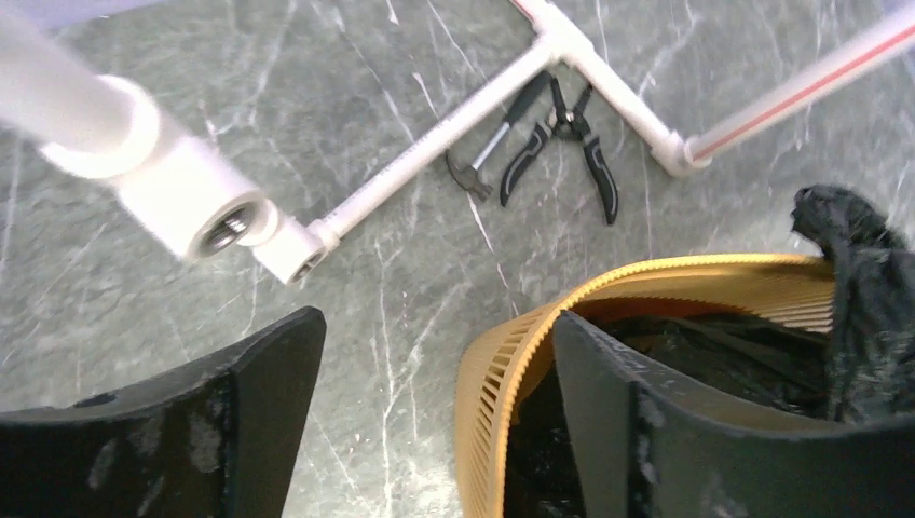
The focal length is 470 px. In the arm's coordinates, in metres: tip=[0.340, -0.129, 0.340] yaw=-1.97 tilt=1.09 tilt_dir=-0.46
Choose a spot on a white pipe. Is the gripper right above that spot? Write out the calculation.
White pipe: pixel (887, 38)
Going straight down, the gripper lands at: (408, 343)
Gap right in the picture ≈ 0.278 m
Gap up in the picture ≈ 0.182 m
Picture right, in the arm's axes = (cos(yaw), sin(yaw)) = (cos(-1.97), sin(-1.97)) = (-0.389, -0.921)
Picture up, in the arm's axes = (-sin(yaw), cos(yaw)) = (0.921, -0.389)
Move = gap right × picture right + gap up × picture up = 0.278 × (-0.389, -0.921) + 0.182 × (0.921, -0.389) = (0.059, -0.327) m
Target = tip + move = (0.340, -0.129) + (0.059, -0.327) = (0.399, -0.456) m
Distance to move = √(0.059² + (-0.327)²) = 0.332 m
Lined up (within 0.02 m)? 0.332 ≥ 0.02, so no
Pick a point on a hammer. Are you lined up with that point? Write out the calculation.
Hammer: pixel (465, 175)
Going straight down, the gripper lands at: (408, 343)
Gap right in the picture ≈ 0.053 m
Gap up in the picture ≈ 0.173 m
Picture right, in the arm's axes = (cos(yaw), sin(yaw)) = (cos(-1.97), sin(-1.97)) = (-0.389, -0.921)
Picture up, in the arm's axes = (-sin(yaw), cos(yaw)) = (0.921, -0.389)
Move = gap right × picture right + gap up × picture up = 0.053 × (-0.389, -0.921) + 0.173 × (0.921, -0.389) = (0.139, -0.116) m
Target = tip + move = (0.340, -0.129) + (0.139, -0.116) = (0.479, -0.245) m
Distance to move = √(0.139² + (-0.116)²) = 0.181 m
Lined up (within 0.02 m)? 0.181 ≥ 0.02, so no
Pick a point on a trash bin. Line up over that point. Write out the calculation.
Trash bin: pixel (773, 286)
Going straight down, the gripper lands at: (408, 343)
Gap right in the picture ≈ 0.174 m
Gap up in the picture ≈ 0.025 m
Picture right, in the arm's axes = (cos(yaw), sin(yaw)) = (cos(-1.97), sin(-1.97)) = (-0.389, -0.921)
Picture up, in the arm's axes = (-sin(yaw), cos(yaw)) = (0.921, -0.389)
Move = gap right × picture right + gap up × picture up = 0.174 × (-0.389, -0.921) + 0.025 × (0.921, -0.389) = (-0.045, -0.170) m
Target = tip + move = (0.340, -0.129) + (-0.045, -0.170) = (0.295, -0.299) m
Distance to move = √((-0.045)² + (-0.170)²) = 0.176 m
Lined up already (within 0.02 m)? 0.176 ≥ 0.02, so no
